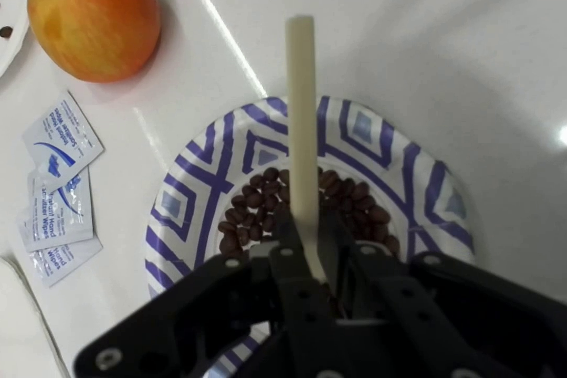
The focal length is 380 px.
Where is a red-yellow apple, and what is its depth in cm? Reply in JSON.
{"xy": [98, 34], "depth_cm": 21.2}
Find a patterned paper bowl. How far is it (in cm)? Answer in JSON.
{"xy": [240, 146], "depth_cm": 21.1}
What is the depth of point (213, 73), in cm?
24.1
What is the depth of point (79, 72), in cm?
23.2
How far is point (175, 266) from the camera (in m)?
0.212
